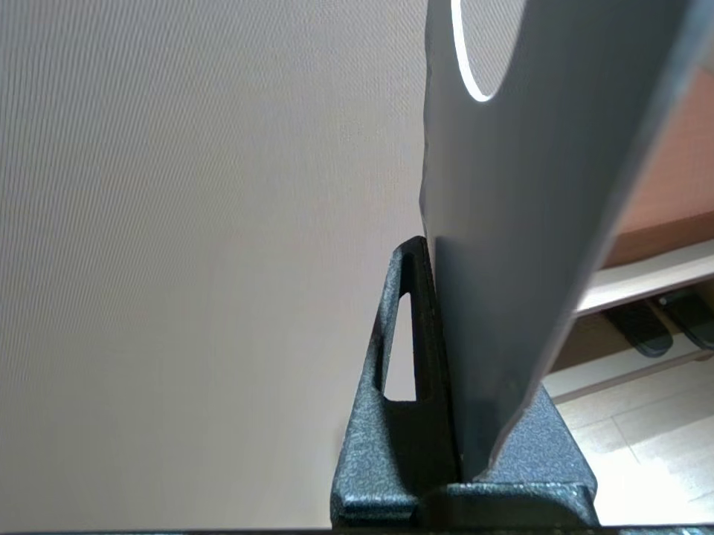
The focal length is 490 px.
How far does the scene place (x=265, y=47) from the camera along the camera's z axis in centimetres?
19.9

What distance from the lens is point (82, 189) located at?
0.222 metres

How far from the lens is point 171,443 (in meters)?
0.416

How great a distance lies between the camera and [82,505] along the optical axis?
1.477 feet

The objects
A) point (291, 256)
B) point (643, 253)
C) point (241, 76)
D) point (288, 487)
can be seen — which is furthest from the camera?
point (643, 253)

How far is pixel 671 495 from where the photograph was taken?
36.15 inches

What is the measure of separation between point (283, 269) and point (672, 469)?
3.406 feet

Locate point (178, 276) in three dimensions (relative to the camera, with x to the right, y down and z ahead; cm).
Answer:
(-10.0, 0.5, 27.9)

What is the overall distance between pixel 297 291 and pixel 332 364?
106 mm

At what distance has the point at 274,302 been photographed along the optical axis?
1.050 ft

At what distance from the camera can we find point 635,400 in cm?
103.9

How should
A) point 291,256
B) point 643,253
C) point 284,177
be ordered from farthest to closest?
point 643,253, point 291,256, point 284,177

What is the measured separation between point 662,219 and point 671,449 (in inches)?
22.98

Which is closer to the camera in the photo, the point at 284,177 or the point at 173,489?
the point at 284,177

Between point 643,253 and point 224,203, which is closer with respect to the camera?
point 224,203

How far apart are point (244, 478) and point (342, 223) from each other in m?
0.363

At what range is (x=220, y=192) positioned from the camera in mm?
245

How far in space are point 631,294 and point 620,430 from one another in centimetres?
45.6

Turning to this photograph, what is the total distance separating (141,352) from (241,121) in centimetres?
17.7

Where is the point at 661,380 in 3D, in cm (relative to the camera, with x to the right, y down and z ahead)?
(70.2, 26.0, 106.4)

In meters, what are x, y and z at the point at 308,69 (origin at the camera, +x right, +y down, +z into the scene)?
(-0.021, -0.085, 0.211)

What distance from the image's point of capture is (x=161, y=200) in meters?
0.238

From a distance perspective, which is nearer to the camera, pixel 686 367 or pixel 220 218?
pixel 220 218
